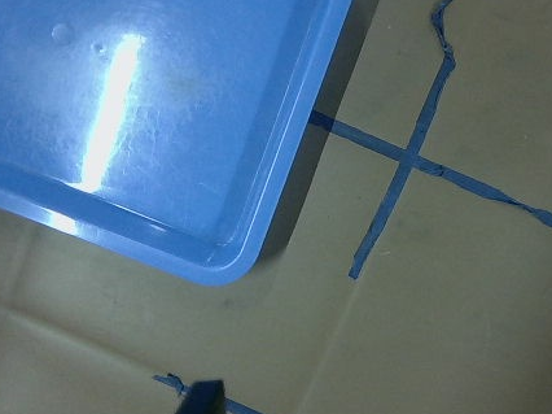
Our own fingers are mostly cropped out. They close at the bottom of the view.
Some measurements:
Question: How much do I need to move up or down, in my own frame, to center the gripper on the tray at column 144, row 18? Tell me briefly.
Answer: Moving 146 millimetres up aligns it.

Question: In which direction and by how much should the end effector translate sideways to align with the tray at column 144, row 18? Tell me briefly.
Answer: About 174 millimetres left.

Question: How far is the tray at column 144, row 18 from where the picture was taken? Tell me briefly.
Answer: 442 millimetres or so.

